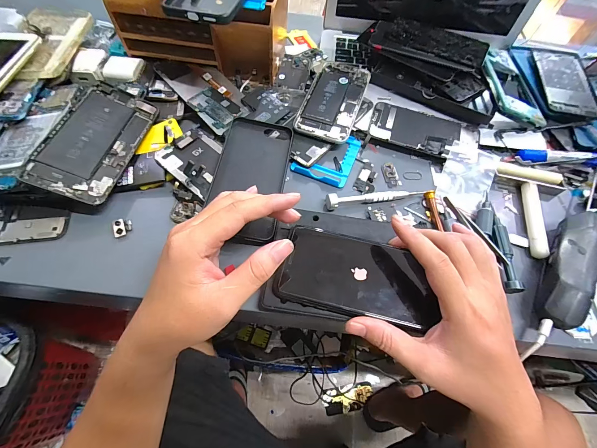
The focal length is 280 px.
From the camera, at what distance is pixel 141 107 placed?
347 mm

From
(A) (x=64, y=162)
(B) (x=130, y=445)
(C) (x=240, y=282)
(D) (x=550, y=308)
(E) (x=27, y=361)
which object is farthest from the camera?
(E) (x=27, y=361)

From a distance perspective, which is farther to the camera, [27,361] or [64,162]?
[27,361]

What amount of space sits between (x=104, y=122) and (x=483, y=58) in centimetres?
51.6

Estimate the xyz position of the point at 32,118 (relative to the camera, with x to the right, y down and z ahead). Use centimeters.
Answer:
(-30.4, -12.0, 31.7)

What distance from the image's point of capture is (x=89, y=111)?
0.316 meters

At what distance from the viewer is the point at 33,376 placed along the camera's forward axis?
56.7cm

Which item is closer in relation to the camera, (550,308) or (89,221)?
(550,308)

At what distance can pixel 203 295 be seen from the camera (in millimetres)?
201

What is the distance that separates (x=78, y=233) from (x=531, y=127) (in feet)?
1.891

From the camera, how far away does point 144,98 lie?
35.6 centimetres

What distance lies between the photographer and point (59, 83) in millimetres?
354

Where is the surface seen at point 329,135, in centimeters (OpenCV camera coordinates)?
(4.0, -11.4, 35.8)

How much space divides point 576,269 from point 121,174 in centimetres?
47.9

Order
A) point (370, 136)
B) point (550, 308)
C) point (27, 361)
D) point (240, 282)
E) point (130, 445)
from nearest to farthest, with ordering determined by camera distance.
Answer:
1. point (240, 282)
2. point (130, 445)
3. point (550, 308)
4. point (370, 136)
5. point (27, 361)

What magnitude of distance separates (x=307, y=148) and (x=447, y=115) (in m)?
0.208

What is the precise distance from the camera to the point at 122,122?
33.0 centimetres

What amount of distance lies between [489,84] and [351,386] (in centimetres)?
86.0

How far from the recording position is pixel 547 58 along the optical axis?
17.74 inches

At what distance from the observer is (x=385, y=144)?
1.206ft

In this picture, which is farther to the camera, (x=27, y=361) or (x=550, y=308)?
(x=27, y=361)

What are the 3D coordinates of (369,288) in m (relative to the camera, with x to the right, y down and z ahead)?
(0.066, 0.060, 0.256)

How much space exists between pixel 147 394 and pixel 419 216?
321 millimetres
